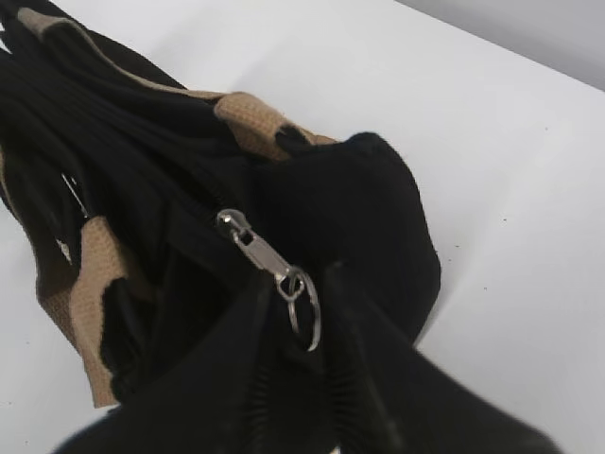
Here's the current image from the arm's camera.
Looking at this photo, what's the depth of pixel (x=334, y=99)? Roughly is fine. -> approx. 15 inches
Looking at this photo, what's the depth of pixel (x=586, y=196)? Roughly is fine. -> approx. 12 inches
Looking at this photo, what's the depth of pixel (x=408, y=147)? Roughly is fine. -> approx. 13 inches
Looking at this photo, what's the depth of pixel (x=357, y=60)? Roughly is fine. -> approx. 15 inches
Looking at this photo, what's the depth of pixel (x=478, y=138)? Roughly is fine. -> approx. 13 inches
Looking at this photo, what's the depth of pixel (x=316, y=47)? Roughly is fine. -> approx. 16 inches
